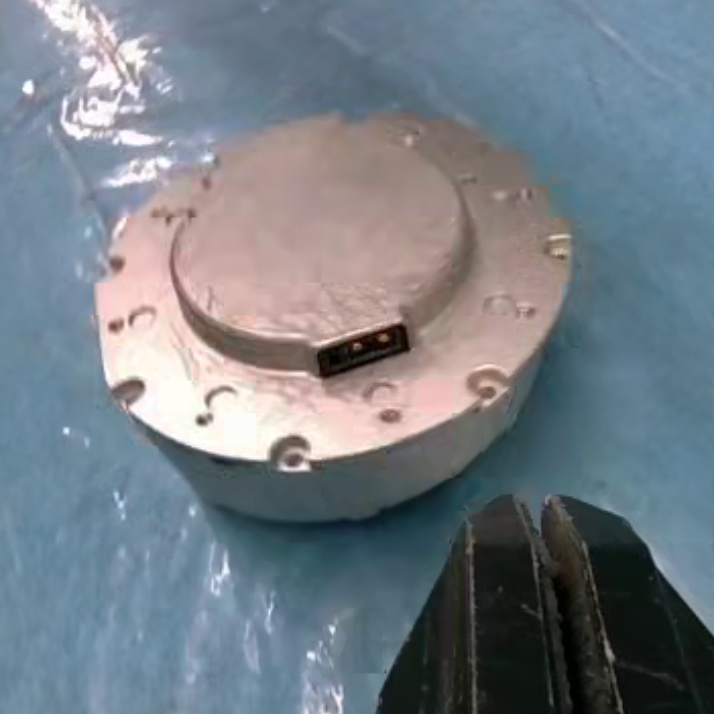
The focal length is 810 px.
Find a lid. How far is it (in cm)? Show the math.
Position in the image: (318, 245)
Edges: (165, 457), (511, 151)
Size in the image = √((511 - 165)² + (457 - 151)²) = 462 px
True size ≈ 9.6 cm
Depth = focal length · true size / size in the image = 810 · 9.6 / 462 = 16.8 cm
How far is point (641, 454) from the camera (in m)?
0.165
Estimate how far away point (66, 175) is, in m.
0.254
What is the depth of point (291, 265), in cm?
15.8
